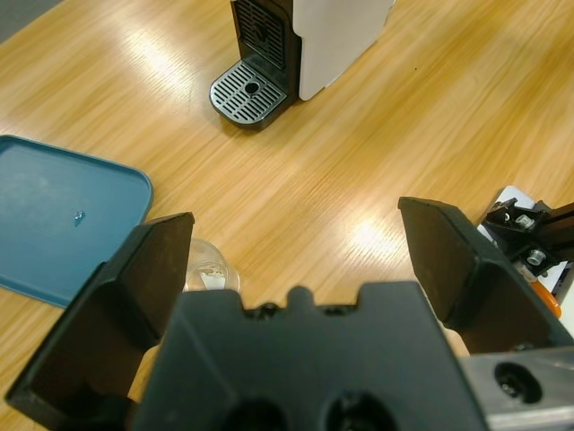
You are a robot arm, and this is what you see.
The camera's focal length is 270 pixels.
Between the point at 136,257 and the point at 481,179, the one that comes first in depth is the point at 136,257.
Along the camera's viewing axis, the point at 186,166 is 33.7 centimeters out.
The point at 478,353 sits 7.7 centimeters from the camera.
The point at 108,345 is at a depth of 7.2 centimeters.
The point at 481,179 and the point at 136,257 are 40.7 centimeters apart.
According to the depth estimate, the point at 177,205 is 32.3 centimeters from the camera.
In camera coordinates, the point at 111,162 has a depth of 32.2 centimeters.
